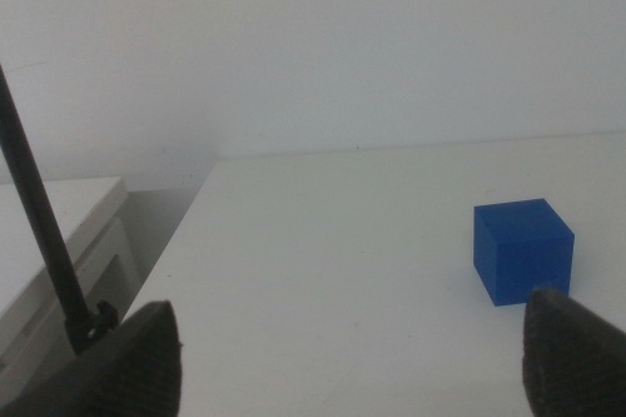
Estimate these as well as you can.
Turning the picture a quarter turn clockwise, is the blue cube near (522,251) then below or above the thin dark rod near (19,165)?
below
Would a gripper starting at the right edge of the image have less or more risk of hitting the blue cube near (522,251) than one at the left edge?
more
Measuring in pixels up from the bottom edge of the photo, is the blue cube near (522,251) at a greater height than the thin dark rod near (19,165)?
no
If the image gets a direction arrow showing which way the gripper must move to reach the thin dark rod near (19,165), does it point left or right?
left
